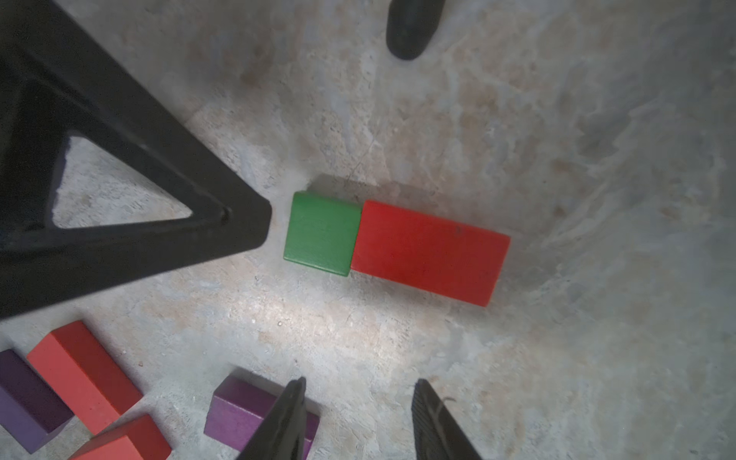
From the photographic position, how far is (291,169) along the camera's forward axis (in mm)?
128

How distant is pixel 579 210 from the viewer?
112 millimetres

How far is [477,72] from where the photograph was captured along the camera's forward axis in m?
0.107

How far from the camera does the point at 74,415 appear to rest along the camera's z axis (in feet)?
0.592

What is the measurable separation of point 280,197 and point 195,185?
56 millimetres

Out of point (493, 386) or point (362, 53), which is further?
point (493, 386)

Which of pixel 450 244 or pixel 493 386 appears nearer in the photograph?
pixel 450 244

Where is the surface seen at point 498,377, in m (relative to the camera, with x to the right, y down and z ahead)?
(0.072, 0.065, 0.131)

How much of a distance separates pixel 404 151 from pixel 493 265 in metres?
0.060

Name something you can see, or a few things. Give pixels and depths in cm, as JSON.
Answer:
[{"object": "red rectangular block", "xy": [430, 251], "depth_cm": 10.9}, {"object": "green square block", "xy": [322, 233], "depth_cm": 11.4}]

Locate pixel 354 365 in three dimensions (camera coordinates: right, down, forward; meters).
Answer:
(-0.002, 0.064, 0.142)

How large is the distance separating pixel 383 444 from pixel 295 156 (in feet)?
0.514

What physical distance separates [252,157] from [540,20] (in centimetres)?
13.5

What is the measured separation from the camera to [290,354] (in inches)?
5.80

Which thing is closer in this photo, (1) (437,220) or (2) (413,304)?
(1) (437,220)

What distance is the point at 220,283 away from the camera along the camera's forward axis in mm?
146

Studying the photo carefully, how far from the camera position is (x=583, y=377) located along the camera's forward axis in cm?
12.5

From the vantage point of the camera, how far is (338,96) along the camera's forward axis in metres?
0.118
